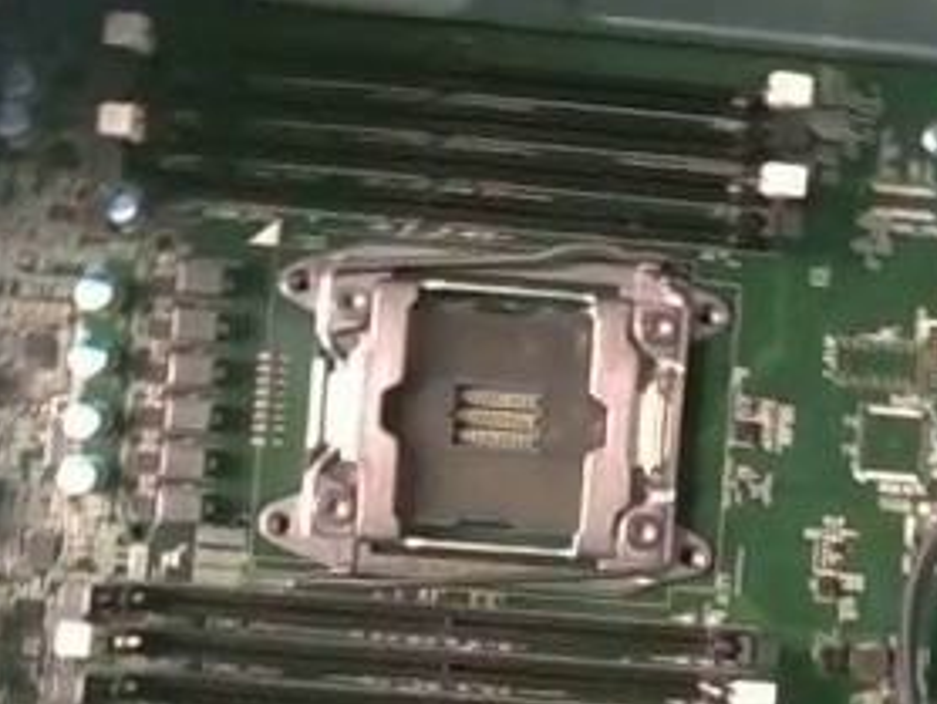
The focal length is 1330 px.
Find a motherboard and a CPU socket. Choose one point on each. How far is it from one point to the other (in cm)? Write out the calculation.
Motherboard: at (412, 432), depth ≈ 30.7 cm
CPU socket: at (497, 395), depth ≈ 30.9 cm
Offset across the image ≈ 2.1 cm
Depth offset = 30.9 - 30.7 = 0.2 cm
Distance = √(offset across the image² + depth offset²) = √(2.1² + 0.2²) = 2.1 cm
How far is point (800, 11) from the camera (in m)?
0.294
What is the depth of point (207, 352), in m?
0.308
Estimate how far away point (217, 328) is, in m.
0.304
